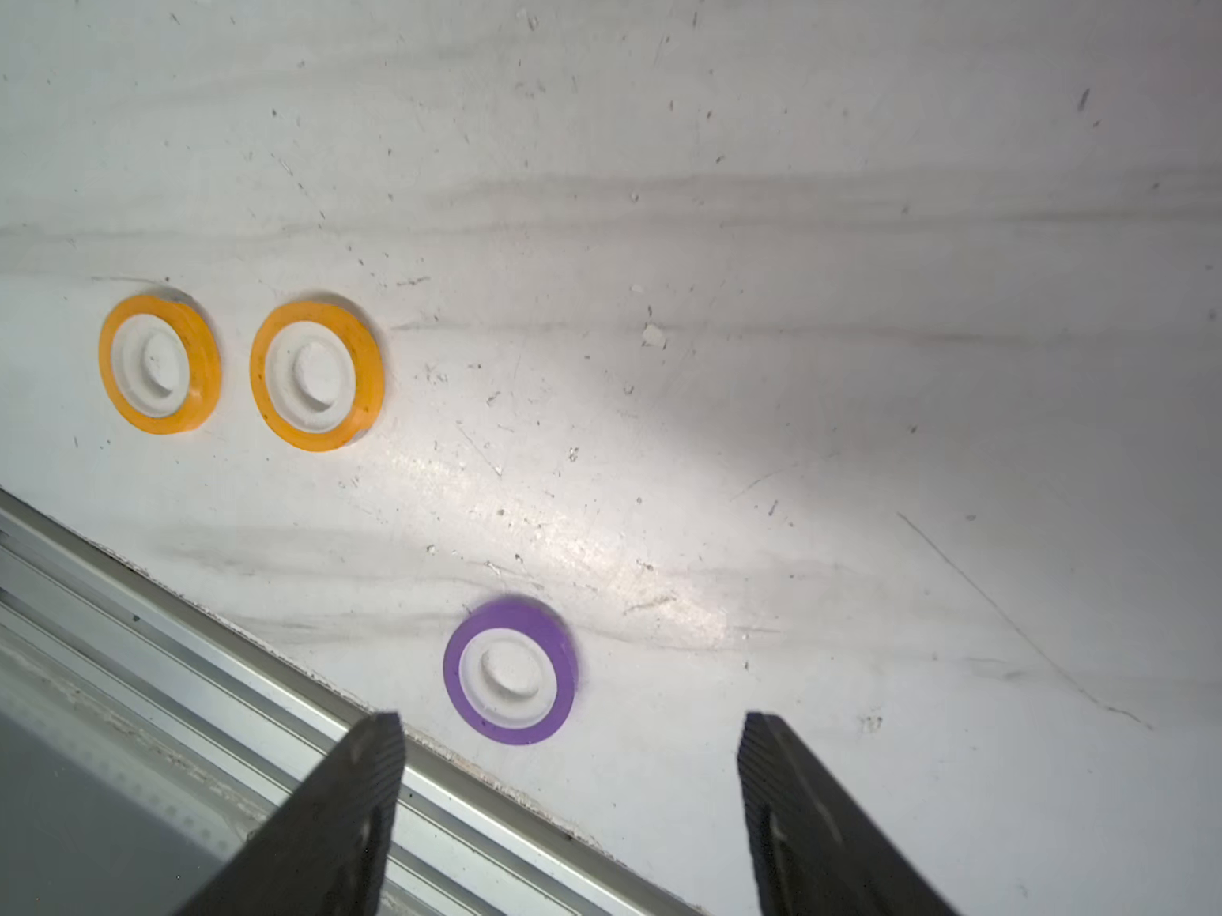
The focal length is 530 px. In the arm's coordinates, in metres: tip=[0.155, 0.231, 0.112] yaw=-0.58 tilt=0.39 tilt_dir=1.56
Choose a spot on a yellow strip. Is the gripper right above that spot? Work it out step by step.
Yellow strip: pixel (334, 318)
Where the gripper would land: (635, 551)
Gap right in the picture ≈ -0.113 m
Gap up in the picture ≈ 0.078 m
Picture right, in the arm's axes = (cos(yaw), sin(yaw)) = (cos(-0.58), sin(-0.58)) = (0.836, -0.548)
Picture up, in the arm's axes = (-sin(yaw), cos(yaw)) = (0.548, 0.836)
Move = gap right × picture right + gap up × picture up = -0.113 × (0.836, -0.548) + 0.078 × (0.548, 0.836) = (-0.052, 0.127) m
Target = tip + move = (0.155, 0.231) + (-0.052, 0.127) = (0.103, 0.358) m
Length of the move = √((-0.052)² + 0.127²) = 0.137 m
Lined up (within 0.02 m)? 0.137 ≥ 0.02, so no
